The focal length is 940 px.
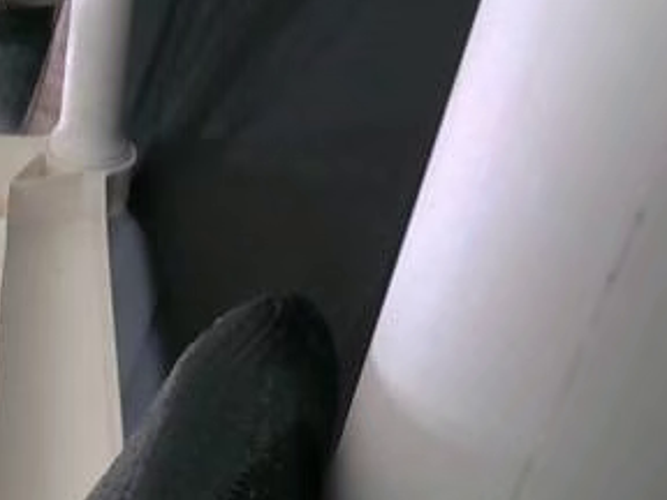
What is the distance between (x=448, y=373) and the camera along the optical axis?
0.066m

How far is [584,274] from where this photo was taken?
0.059 m

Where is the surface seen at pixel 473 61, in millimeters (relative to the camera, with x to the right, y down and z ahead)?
(10, -13, 66)

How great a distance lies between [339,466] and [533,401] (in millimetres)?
21

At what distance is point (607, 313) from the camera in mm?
59

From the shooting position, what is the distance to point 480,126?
64 millimetres

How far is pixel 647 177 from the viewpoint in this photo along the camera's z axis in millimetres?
57

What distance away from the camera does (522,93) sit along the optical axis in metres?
0.061

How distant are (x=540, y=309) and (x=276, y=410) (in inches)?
0.98

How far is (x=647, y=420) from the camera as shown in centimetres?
6.1

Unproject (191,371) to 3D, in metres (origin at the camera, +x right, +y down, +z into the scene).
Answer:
(-0.012, 0.010, 0.081)

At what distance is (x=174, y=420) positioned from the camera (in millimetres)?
75

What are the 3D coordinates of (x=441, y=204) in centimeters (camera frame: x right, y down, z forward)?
(0.8, -0.3, 6.7)

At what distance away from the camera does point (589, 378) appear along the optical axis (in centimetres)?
6.1
